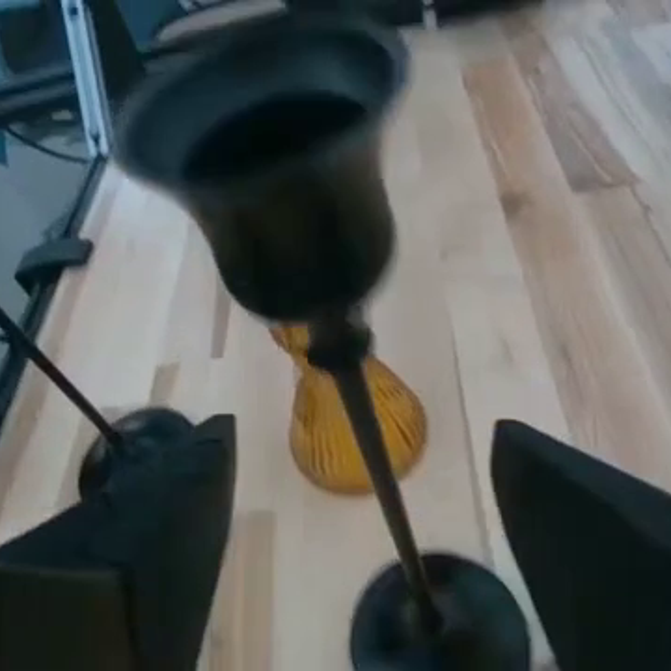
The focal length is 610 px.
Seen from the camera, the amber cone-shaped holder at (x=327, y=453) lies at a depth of 11.0 in.
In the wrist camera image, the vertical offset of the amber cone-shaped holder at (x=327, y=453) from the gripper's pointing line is 3.6 in down.
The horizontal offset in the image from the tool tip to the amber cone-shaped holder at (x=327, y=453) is 0.1 in left.
